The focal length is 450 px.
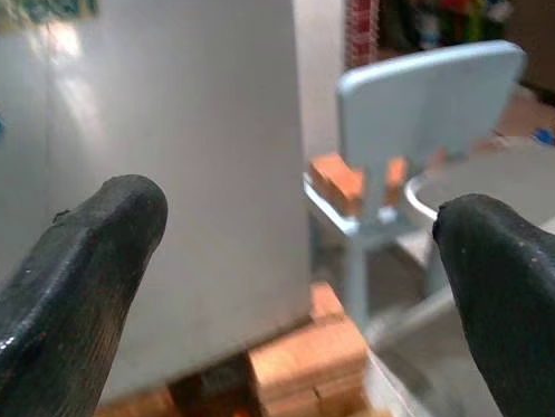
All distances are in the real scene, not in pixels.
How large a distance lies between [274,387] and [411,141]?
48.0cm

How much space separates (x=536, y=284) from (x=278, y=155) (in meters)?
0.555

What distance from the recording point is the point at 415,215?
0.786 metres

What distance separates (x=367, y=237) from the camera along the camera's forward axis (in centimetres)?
91.3

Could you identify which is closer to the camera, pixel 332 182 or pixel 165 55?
pixel 165 55

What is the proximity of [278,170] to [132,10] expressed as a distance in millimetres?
282

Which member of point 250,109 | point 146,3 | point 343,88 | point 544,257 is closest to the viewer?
point 544,257

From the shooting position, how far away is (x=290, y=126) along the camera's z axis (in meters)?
0.608

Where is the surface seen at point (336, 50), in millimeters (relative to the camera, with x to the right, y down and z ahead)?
(135, -361, 1023)

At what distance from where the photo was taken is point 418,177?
33.38 inches

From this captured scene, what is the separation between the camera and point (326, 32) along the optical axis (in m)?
0.995

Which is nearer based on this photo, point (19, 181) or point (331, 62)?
point (19, 181)

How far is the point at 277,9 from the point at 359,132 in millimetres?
277

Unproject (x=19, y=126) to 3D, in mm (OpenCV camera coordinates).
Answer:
(-270, -85, 454)

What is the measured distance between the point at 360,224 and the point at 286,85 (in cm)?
40.7

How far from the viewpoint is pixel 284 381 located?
2.506 ft

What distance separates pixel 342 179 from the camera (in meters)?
0.952

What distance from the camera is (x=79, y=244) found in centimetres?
6.9

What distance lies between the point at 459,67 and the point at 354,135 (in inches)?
8.54

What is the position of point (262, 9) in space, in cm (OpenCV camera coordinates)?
(-1.7, -23.0, 51.1)

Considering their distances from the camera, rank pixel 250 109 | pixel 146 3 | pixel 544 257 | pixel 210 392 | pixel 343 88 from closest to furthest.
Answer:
pixel 544 257 < pixel 146 3 < pixel 250 109 < pixel 343 88 < pixel 210 392

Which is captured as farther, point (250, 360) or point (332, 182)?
point (332, 182)

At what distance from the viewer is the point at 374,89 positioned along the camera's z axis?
2.293 feet
